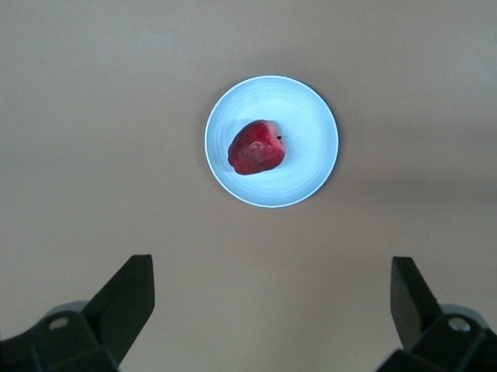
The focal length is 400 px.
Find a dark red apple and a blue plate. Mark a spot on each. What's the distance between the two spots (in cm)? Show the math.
Dark red apple: pixel (256, 150), depth ~ 55.8 cm
Blue plate: pixel (281, 100), depth ~ 60.8 cm
Difference across the image ~ 7.9 cm
Depth difference = 60.8 - 55.8 = 5.0 cm
Distance = sqrt(difference across the image**2 + depth difference**2) = sqrt(7.9**2 + 5.0**2) = 9.3 cm
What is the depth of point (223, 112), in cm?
60.1
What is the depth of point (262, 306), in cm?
65.9
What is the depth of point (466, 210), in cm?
63.7
